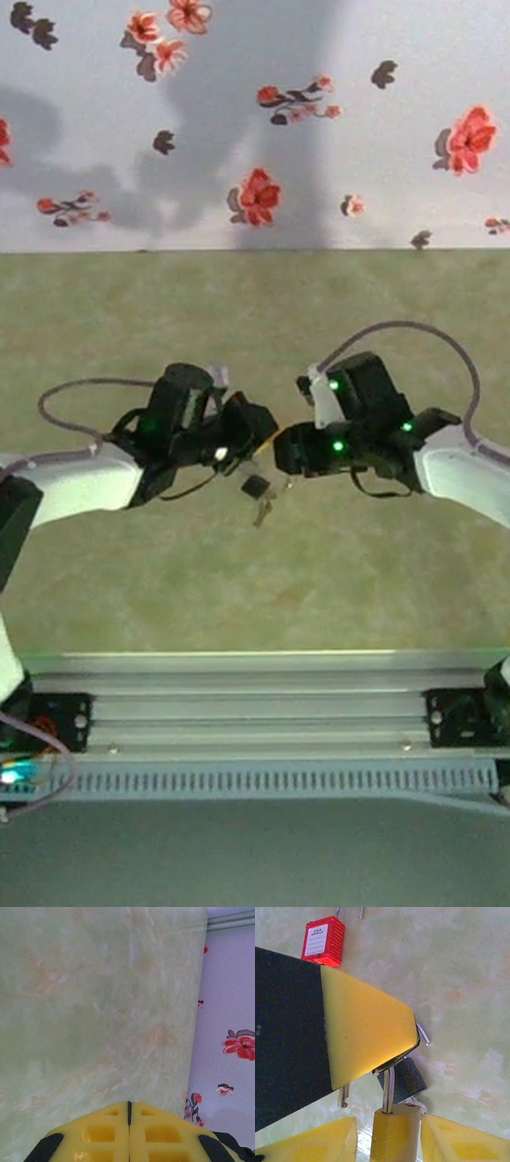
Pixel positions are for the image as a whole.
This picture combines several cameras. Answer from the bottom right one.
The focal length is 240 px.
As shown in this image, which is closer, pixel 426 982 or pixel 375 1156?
pixel 375 1156

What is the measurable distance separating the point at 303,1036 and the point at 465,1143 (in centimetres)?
5.7

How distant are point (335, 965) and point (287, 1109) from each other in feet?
0.672

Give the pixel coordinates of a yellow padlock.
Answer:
[395, 1141]

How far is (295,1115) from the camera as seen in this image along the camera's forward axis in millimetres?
250

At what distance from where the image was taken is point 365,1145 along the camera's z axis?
0.207 meters

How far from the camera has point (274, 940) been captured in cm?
31.0

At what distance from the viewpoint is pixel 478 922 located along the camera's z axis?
18.5cm

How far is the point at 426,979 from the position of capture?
20.0 cm

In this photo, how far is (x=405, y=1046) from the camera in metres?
0.085

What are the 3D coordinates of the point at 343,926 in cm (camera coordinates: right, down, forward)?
(-4.0, -11.2, 24.8)

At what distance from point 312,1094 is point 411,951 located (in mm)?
176

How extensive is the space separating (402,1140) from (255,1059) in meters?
0.059

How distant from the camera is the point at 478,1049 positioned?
173 millimetres

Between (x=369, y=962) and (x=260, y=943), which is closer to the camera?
(x=369, y=962)

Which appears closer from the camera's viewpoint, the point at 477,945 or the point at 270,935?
the point at 477,945

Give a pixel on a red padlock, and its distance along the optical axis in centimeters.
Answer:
[323, 941], 23.5 centimeters

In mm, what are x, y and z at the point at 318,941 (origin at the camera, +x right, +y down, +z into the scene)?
(-64, -93, 239)

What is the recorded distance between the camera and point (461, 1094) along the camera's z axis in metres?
0.174
